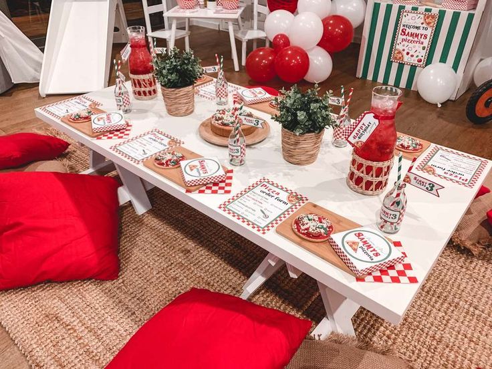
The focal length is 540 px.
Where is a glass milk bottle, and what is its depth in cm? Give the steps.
Position in the image: (393, 209)
Edge pixels: (386, 232), (401, 182)
Size in the image = √((401 − 386)² + (232 − 182)²) = 52 px
Real size ≈ 13.2 cm
Distance = focal length × real size ÷ size in the image = 540 × 13.2 ÷ 52 = 137.1 cm
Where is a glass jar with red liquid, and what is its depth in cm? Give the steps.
Position in the image: (141, 65)
Edge pixels: (135, 25), (146, 99)
Size in the image = √((146 − 135)² + (99 − 25)²) = 75 px
Real size ≈ 28.4 cm
Distance = focal length × real size ÷ size in the image = 540 × 28.4 ÷ 75 = 204.5 cm
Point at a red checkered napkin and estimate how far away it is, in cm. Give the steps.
Position in the image: (392, 272)
Edge pixels: (357, 281), (412, 267)
Size in the image = √((412 − 357)² + (281 − 267)²) = 57 px
Real size ≈ 13.1 cm
Distance = focal length × real size ÷ size in the image = 540 × 13.1 ÷ 57 = 124.1 cm
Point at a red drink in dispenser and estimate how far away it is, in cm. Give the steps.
Position in the image: (377, 145)
Edge pixels: (365, 193), (390, 86)
Size in the image = √((390 − 365)² + (193 − 86)²) = 110 px
Real size ≈ 29.0 cm
Distance = focal length × real size ÷ size in the image = 540 × 29.0 ÷ 110 = 142.4 cm
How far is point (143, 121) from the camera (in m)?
1.963
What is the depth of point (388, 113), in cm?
139.0
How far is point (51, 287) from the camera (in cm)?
179.6
